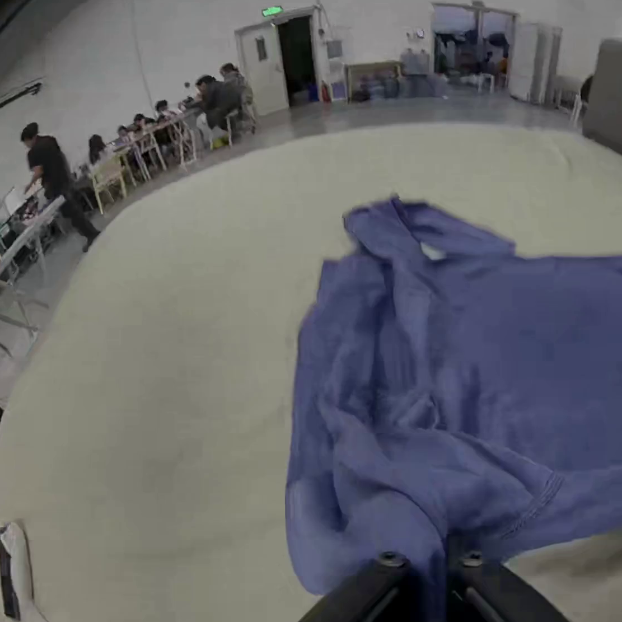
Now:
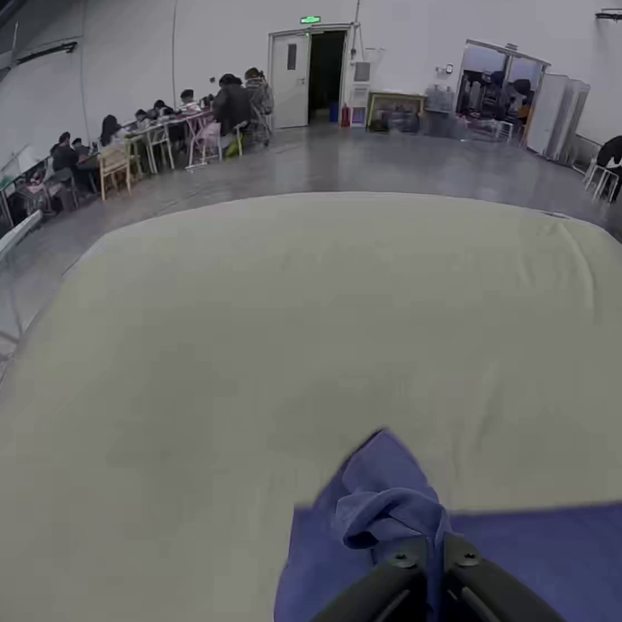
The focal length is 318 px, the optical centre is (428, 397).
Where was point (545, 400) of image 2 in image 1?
[536, 217]
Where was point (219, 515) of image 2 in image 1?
[264, 303]
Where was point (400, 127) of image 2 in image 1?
[381, 94]
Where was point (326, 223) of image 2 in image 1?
[331, 149]
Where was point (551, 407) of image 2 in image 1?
[542, 221]
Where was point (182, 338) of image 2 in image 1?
[223, 226]
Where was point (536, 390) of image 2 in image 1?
[527, 212]
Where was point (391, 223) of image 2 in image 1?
[387, 141]
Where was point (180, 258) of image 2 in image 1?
[207, 193]
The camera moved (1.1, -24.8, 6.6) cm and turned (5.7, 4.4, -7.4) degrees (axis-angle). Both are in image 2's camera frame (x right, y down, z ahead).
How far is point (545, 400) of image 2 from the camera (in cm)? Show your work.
In image 1: (536, 217)
Lens distortion: too large to triangulate
Depth by eye ~ 46.1 cm
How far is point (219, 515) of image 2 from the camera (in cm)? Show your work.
In image 1: (264, 303)
Lens distortion: too large to triangulate
Depth by eye ~ 29.6 cm
